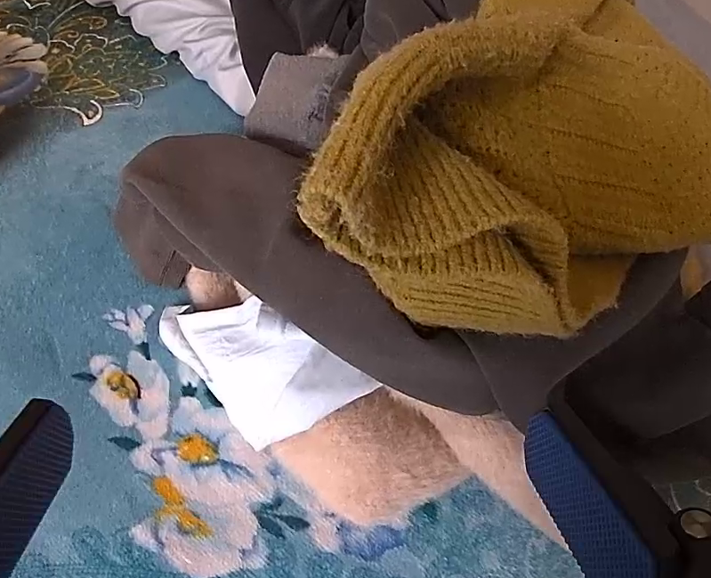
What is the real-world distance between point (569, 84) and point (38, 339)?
0.369 meters

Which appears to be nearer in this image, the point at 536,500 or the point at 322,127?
the point at 536,500

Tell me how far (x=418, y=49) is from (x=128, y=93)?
416 mm

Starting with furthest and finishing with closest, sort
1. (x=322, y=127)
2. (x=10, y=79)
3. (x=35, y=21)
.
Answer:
1. (x=35, y=21)
2. (x=10, y=79)
3. (x=322, y=127)

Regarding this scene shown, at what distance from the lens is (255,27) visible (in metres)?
0.451

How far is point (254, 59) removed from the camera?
443mm

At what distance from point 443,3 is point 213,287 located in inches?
9.59

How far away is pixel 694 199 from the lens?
10.68 inches

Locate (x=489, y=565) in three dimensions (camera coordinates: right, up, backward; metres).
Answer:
(0.087, -0.172, -0.303)

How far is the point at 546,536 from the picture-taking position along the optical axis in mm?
320

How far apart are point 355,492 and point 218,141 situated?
233mm

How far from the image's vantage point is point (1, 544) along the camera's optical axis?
0.072 meters

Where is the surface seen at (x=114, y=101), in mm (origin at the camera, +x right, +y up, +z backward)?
(-233, 181, -470)

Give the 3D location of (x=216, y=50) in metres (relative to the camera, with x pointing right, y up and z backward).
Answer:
(-0.129, 0.227, -0.472)

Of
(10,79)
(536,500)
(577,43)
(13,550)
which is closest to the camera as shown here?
(13,550)

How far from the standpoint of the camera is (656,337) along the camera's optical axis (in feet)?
0.983

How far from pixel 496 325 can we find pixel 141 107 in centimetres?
41.4

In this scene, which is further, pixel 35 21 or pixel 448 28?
pixel 35 21

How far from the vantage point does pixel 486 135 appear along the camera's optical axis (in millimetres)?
227

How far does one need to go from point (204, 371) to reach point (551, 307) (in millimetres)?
228

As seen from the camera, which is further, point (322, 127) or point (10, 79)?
point (10, 79)

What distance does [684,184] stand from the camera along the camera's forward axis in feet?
0.902

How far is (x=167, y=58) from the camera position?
524 millimetres
